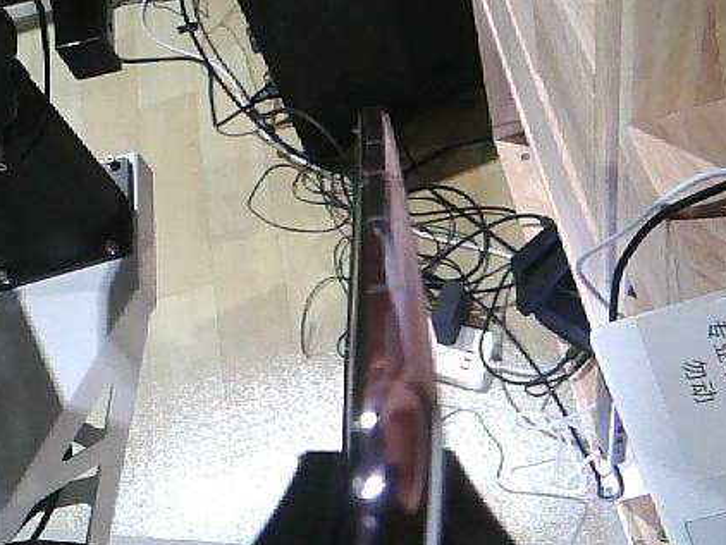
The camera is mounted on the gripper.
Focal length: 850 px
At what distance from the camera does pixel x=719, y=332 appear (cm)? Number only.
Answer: 37.9
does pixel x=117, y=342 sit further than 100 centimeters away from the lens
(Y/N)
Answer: N
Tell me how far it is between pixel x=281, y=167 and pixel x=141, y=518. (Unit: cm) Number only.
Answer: 65.5
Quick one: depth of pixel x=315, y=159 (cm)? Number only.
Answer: 154.4
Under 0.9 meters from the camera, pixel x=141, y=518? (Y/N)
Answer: N
